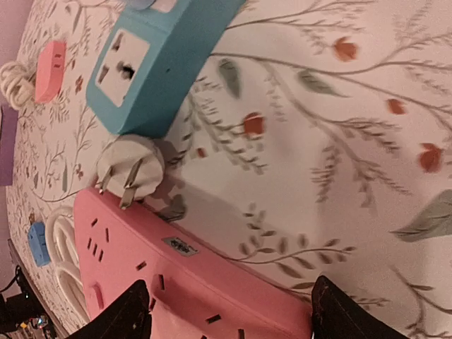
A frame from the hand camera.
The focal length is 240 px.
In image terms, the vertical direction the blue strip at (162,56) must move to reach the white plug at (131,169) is down.
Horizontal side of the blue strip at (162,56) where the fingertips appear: right
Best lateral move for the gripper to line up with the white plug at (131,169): left.
